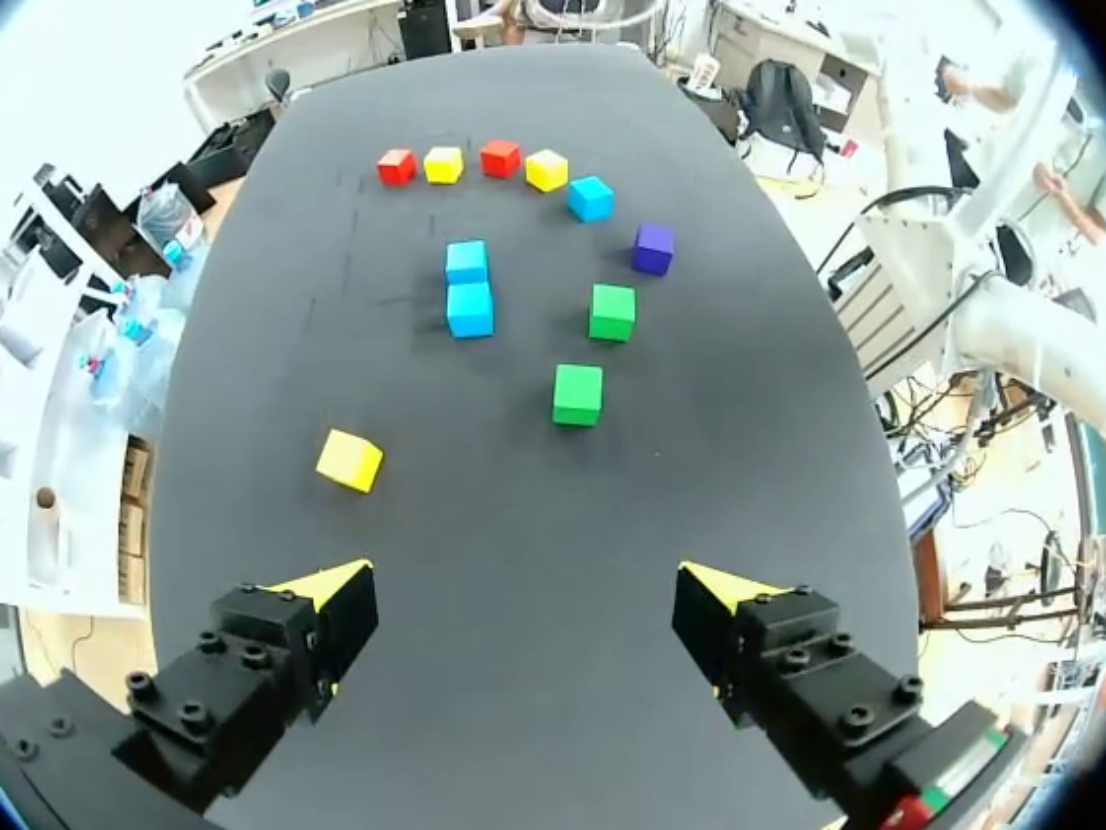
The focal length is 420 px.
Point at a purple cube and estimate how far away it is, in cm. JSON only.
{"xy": [655, 239], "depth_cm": 30.9}
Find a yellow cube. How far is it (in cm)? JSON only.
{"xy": [349, 462], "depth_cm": 25.1}
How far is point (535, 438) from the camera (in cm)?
28.4
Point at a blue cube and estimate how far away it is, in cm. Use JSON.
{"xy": [590, 192], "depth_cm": 33.2}
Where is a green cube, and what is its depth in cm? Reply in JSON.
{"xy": [576, 387], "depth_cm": 26.4}
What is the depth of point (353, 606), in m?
0.094
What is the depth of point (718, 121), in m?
1.421
